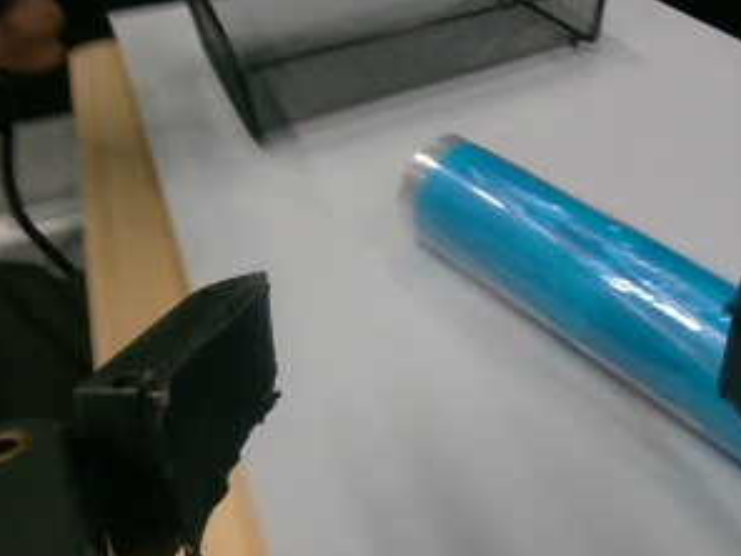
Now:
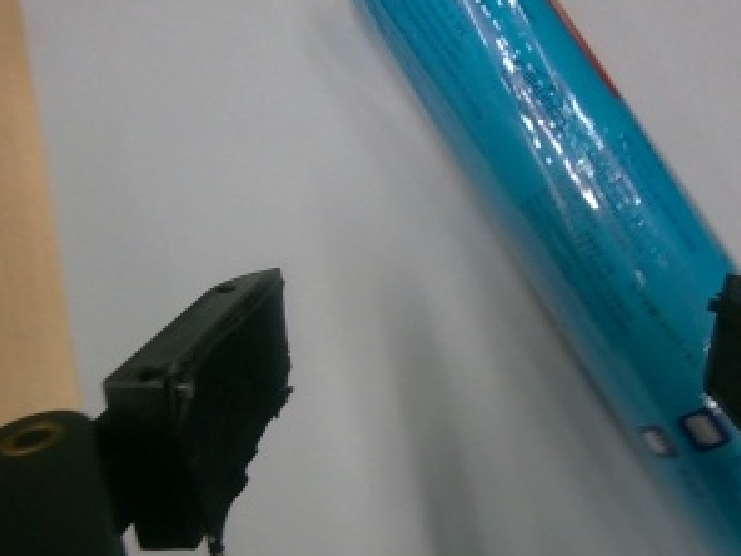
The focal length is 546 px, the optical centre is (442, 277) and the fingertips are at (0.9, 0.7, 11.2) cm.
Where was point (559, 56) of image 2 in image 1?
[579, 214]
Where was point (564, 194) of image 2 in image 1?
[621, 293]
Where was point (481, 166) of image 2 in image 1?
[552, 300]
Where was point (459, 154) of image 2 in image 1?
[531, 301]
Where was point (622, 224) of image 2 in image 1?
[670, 297]
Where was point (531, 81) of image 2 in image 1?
[568, 231]
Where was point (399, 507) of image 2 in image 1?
out of view
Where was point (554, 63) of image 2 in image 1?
[578, 219]
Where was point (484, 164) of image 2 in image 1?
[553, 297]
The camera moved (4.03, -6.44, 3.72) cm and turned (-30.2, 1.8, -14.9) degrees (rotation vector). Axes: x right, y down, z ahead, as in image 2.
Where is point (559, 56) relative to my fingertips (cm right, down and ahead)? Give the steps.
In image 1: (579, 214)
Lens distortion: small
With the camera's turn undone = (579, 214) rotated by (30.2, -1.8, 14.9) degrees = (645, -76)
Disparity in y = -76 - 56 = -132 px
Pixels from centre = -76 - 277 = -353 px
Depth = (focal length * move down - pixels from centre * move ahead) / disparity = (546 * (-6.44) - (-353) * 3.72) / (-132) = (-3516.24 - (-1313.16)) / (-132) = -2203.08 / (-132) = 16.7 cm
Right of the camera = (x - centre x) * depth / focal length = (559 - 442) * 16.7 / 546 = 3.6 cm
Down from the camera = (y - centre y) * depth / focal length = (56 - 277) * 16.7 / 546 = -6.8 cm
From the fingertips = (right, down, depth) - fingertips = (3.6, -6.8, 16.7) - (0.9, 0.7, 11.2) = (2.7, -7.5, 5.5) cm
Between the fingers? no
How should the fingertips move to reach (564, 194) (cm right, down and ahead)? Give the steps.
In image 1: (621, 293)
Lens distortion: small
With the camera's turn undone = (621, 293) rotated by (30.2, -1.8, 14.9) degrees = (650, 38)
Disparity in y = 38 - 194 = -156 px
Pixels from centre = 38 - 277 = -239 px
Depth = (focal length * move down - pixels from centre * move ahead) / disparity = (546 * (-6.44) - (-239) * 3.72) / (-156) = (-3516.24 - (-889.08)) / (-156) = -2627.16 / (-156) = 16.8 cm
Right of the camera = (x - centre x) * depth / focal length = (564 - 442) * 16.8 / 546 = 3.8 cm
Down from the camera = (y - centre y) * depth / focal length = (194 - 277) * 16.8 / 546 = -2.6 cm
From the fingertips = (right, down, depth) - fingertips = (3.8, -2.6, 16.8) - (0.9, 0.7, 11.2) = (2.9, -3.3, 5.6) cm
Between the fingers? no
